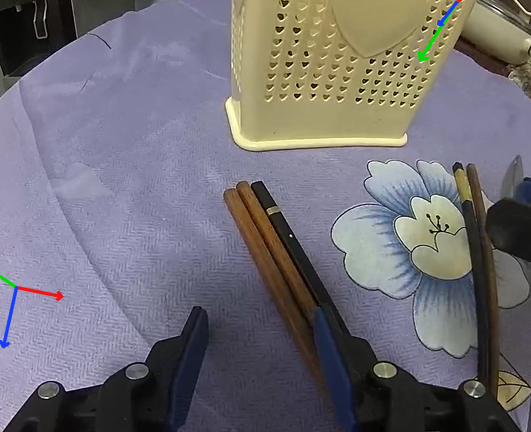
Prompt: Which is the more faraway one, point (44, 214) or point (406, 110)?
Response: point (406, 110)

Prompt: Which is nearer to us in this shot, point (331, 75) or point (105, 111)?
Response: point (331, 75)

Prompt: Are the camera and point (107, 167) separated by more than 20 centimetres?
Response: nope

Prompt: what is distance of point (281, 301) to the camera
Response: 13.1 centimetres

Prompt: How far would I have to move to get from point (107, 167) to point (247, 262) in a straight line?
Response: 10.5 centimetres

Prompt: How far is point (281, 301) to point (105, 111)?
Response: 18.7 centimetres

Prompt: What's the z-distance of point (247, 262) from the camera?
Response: 14.4 centimetres

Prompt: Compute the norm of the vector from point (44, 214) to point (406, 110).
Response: 24.0 centimetres

